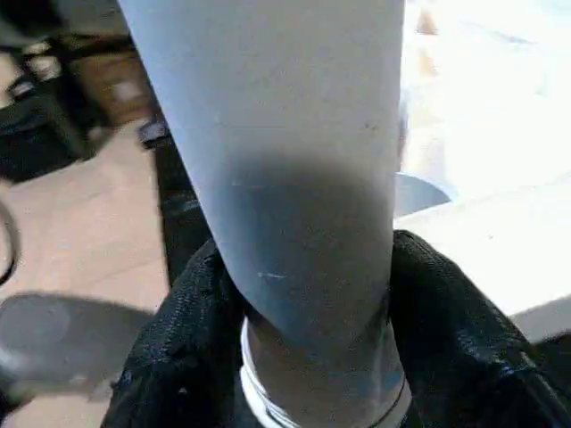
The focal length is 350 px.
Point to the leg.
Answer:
(303, 178)

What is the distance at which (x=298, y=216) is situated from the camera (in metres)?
0.06

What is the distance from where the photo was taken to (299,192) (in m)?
0.06
